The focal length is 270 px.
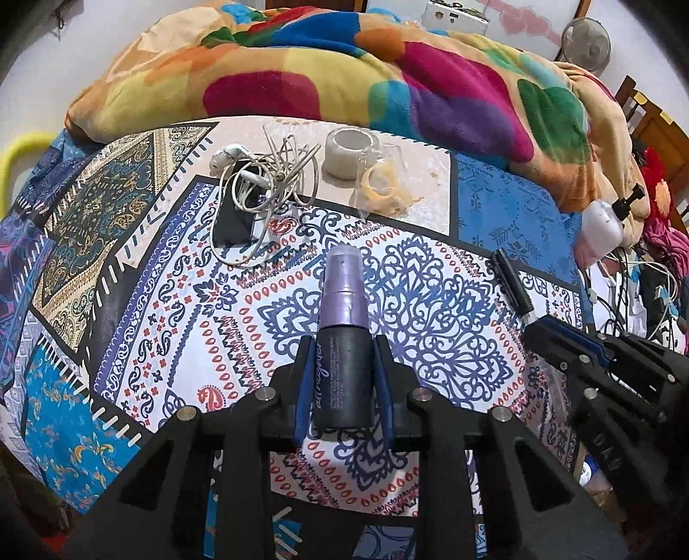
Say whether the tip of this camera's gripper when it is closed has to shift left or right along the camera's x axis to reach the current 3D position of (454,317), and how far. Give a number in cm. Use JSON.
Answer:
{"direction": "right", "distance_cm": 6.2}

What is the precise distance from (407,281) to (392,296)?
0.044 feet

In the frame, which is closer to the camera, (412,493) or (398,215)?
(412,493)

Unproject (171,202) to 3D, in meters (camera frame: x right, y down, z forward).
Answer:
(-0.127, -0.055, 0.158)

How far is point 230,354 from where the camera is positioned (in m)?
0.120

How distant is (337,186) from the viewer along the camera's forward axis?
173 mm

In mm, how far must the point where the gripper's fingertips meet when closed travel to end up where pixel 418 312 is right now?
44

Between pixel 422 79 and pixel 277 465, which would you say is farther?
pixel 422 79

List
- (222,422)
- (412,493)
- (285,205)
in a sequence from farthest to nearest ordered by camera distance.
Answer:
(285,205)
(412,493)
(222,422)

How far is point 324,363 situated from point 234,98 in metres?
0.288

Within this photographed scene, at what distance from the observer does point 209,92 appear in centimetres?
21.6

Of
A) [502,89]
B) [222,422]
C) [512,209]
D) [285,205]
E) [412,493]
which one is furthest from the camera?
[502,89]

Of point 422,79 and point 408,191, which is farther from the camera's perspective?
point 422,79

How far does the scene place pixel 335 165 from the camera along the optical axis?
6.52 inches

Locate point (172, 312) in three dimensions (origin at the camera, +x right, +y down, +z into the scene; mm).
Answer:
(-96, 19, 125)

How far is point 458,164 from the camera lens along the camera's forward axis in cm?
20.0

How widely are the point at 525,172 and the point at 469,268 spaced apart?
0.189 metres

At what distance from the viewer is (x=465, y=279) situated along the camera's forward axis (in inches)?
5.94

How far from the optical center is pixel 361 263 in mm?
136

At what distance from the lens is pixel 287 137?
0.629ft

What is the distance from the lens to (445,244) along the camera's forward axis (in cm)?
16.1

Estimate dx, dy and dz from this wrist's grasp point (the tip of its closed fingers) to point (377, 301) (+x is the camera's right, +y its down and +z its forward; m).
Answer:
(0.018, -0.022, 0.009)

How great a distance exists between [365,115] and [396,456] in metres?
0.292

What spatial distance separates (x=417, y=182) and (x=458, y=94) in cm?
14.8

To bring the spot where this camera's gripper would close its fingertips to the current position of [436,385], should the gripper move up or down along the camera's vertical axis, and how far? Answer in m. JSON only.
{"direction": "down", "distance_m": 0.021}

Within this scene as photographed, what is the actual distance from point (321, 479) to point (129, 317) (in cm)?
14.1

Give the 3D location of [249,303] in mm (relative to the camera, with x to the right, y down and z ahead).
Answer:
(-50, 14, 133)
